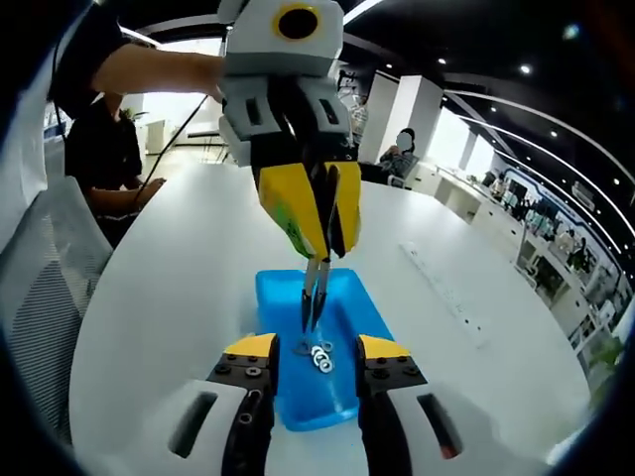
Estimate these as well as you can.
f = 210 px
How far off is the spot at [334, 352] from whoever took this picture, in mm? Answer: Around 212 millimetres.
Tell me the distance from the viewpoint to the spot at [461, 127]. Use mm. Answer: The spot at [461, 127] sits about 3705 millimetres away.
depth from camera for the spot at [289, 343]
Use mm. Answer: 208 millimetres or so.
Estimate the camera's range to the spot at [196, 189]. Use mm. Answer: Close to 456 millimetres.
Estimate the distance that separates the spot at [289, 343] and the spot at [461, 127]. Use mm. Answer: 5829 millimetres
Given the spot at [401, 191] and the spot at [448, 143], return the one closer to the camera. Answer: I'd say the spot at [401, 191].
